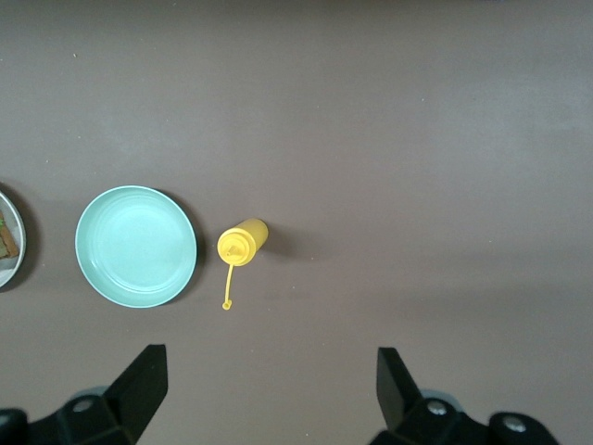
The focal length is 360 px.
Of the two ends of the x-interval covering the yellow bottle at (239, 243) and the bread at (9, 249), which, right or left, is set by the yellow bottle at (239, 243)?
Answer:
Right.
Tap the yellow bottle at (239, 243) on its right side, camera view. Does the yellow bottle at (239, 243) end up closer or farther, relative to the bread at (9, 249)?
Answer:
Closer.
